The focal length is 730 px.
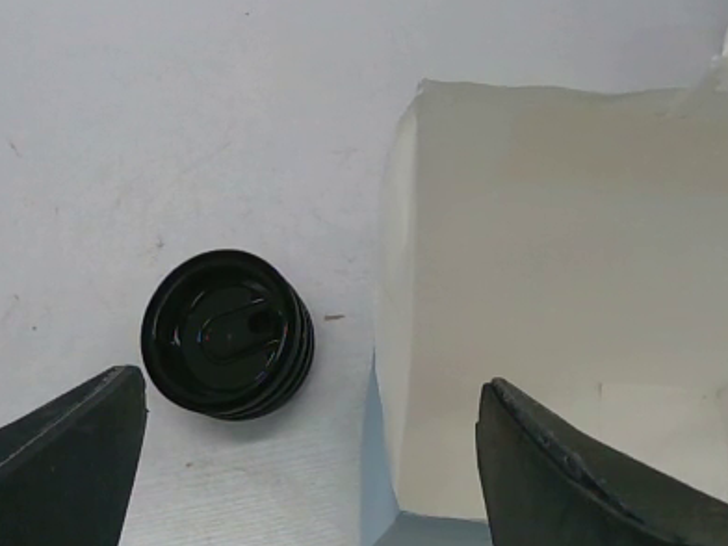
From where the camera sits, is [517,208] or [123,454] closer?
[123,454]

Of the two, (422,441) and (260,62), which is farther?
(260,62)

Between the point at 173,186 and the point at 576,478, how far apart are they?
440 millimetres

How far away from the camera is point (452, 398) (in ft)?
1.365

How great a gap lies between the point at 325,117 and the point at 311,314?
15.0 centimetres

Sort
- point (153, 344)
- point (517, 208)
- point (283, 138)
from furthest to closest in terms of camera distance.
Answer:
point (283, 138) > point (153, 344) > point (517, 208)

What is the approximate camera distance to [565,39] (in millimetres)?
557

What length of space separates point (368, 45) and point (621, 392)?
0.999ft

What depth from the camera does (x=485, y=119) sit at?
0.670 feet

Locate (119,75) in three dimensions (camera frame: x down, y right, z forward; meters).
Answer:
(-0.145, -0.179, 0.533)

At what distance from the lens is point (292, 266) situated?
0.470 m

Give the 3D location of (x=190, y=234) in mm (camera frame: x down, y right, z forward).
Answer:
(-25, -114, 477)

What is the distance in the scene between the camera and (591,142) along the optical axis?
0.706 feet

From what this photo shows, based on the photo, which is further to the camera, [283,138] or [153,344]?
[283,138]

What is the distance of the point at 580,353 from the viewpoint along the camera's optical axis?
38.3cm

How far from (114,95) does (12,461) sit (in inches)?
18.86

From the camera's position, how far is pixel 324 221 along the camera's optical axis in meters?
0.484

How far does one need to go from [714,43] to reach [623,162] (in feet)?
1.332

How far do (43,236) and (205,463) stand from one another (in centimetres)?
19.0

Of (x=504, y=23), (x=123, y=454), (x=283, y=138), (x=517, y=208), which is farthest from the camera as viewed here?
(x=504, y=23)

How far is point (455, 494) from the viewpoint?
408 millimetres

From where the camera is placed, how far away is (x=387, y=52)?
1.797ft

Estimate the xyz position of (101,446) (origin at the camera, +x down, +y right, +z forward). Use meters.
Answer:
(0.029, -0.045, 0.121)
